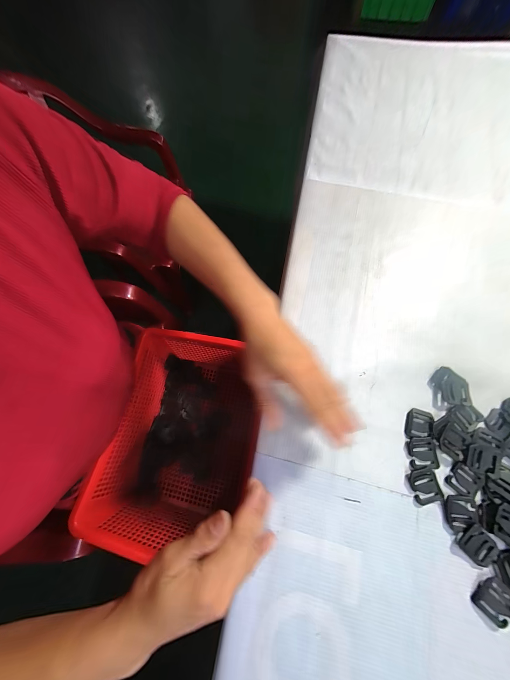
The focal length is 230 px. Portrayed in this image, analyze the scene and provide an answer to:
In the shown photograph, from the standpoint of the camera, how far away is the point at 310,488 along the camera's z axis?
26.1cm

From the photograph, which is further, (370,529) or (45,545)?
(45,545)

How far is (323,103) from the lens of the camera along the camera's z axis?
452mm

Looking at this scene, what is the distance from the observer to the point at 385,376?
0.970 ft

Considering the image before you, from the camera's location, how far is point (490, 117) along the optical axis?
0.441 metres

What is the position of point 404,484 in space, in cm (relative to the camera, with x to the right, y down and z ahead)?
(16.9, 16.3, 26.0)

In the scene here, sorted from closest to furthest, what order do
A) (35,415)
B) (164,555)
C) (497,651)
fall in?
(35,415)
(164,555)
(497,651)

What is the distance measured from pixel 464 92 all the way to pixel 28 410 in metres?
0.870

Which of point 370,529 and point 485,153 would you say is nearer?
point 370,529

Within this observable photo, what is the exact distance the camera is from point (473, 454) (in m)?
0.261

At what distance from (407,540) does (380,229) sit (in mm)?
404

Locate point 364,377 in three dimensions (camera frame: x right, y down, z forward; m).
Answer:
(0.140, 0.048, 0.294)

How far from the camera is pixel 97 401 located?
0.218 metres

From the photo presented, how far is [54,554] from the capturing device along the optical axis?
35.2 cm

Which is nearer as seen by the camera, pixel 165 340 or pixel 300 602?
pixel 300 602

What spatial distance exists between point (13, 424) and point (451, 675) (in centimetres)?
43.1

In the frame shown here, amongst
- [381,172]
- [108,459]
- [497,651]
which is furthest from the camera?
[381,172]

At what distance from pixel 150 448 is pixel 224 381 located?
6.77 inches

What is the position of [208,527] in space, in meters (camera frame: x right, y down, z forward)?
(-0.039, 0.154, 0.190)

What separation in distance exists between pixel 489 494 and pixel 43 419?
43.2 cm

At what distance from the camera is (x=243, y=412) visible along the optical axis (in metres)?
0.422

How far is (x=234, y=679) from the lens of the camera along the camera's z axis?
0.706ft

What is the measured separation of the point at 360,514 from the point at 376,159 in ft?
1.795
